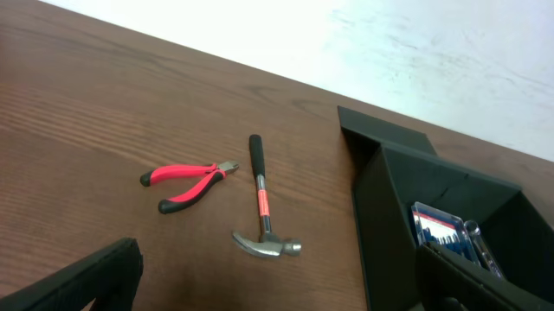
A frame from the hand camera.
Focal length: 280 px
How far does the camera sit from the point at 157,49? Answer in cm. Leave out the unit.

52.6

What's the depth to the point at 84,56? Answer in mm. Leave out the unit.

435

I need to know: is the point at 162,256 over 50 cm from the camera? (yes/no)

No.

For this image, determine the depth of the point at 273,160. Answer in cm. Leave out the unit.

38.0

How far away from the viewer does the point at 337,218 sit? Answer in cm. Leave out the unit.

33.4

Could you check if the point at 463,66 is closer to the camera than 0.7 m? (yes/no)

Yes.

